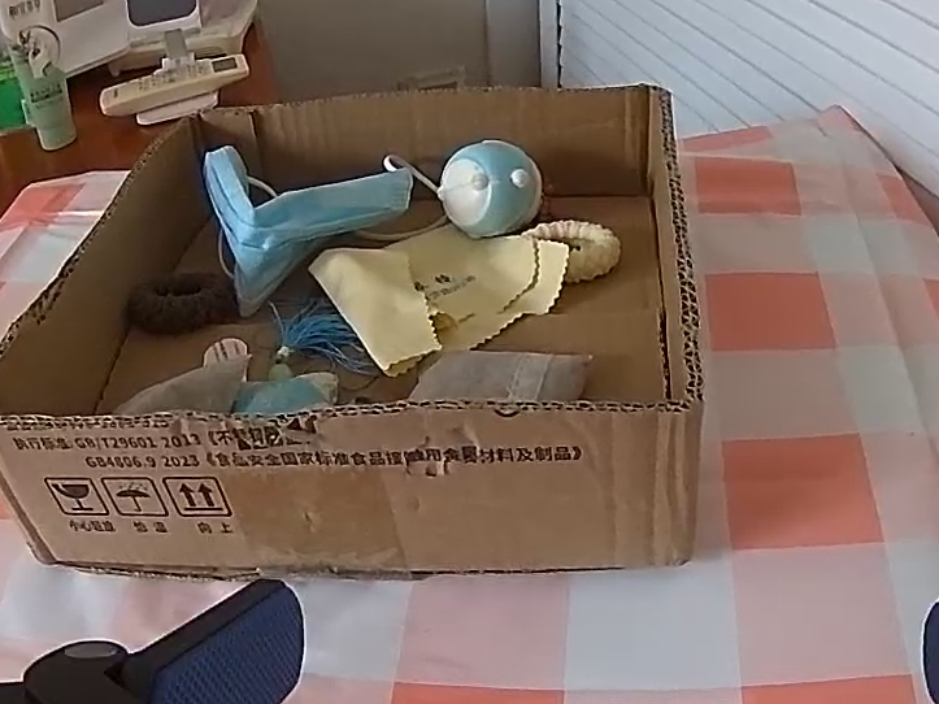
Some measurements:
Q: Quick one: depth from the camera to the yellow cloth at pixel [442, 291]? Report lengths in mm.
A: I'd say 425 mm.
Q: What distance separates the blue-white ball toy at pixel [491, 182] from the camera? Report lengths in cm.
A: Around 44 cm.
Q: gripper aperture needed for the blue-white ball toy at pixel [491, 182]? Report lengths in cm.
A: roughly 5 cm
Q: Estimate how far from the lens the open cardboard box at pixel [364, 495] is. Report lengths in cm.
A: About 30 cm.
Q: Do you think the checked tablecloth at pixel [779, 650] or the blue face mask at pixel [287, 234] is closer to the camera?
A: The checked tablecloth is in front.
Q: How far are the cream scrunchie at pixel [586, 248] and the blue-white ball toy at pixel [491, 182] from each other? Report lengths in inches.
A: approx 2 in
